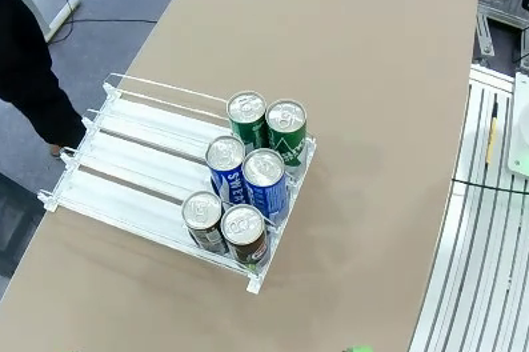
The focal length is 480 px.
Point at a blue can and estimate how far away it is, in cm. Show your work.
Position in the image: (264, 179)
Endpoints: (246, 189), (286, 183)
Size in the image = √((286 − 246)² + (189 − 183)²) = 40 px
Real size ≈ 5.0 cm
Depth = focal length × real size ÷ size in the image = 480 × 5.0 ÷ 40 = 60.0 cm
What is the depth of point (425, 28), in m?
0.791
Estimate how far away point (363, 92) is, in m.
0.757
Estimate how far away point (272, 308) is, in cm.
64.9
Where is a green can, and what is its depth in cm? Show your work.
Position in the image: (285, 114)
Endpoints: (269, 134), (305, 134)
Size in the image = 305 − 269 = 36 px
Real size ≈ 4.7 cm
Depth = focal length × real size ÷ size in the image = 480 × 4.7 ÷ 36 = 62.7 cm
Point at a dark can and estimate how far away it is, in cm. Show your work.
Position in the image: (203, 207)
Endpoints: (186, 225), (220, 221)
Size in the image = √((220 − 186)² + (225 − 221)²) = 34 px
Real size ≈ 4.2 cm
Depth = focal length × real size ÷ size in the image = 480 × 4.2 ÷ 34 = 59.3 cm
